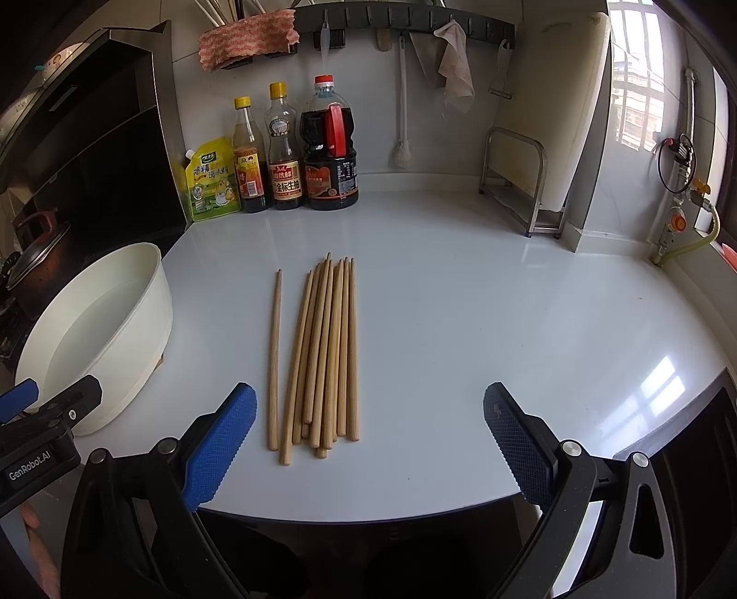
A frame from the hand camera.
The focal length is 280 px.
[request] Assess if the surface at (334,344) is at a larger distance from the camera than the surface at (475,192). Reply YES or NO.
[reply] NO
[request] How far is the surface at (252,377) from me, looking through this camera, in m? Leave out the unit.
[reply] 0.241
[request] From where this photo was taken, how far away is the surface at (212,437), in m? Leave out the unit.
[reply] 0.072
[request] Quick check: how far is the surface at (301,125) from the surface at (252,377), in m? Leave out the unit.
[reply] 0.428
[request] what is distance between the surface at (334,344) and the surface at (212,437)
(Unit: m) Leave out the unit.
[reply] 0.187
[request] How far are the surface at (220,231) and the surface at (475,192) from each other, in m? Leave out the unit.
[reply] 0.557
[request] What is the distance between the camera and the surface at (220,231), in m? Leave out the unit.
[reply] 0.479
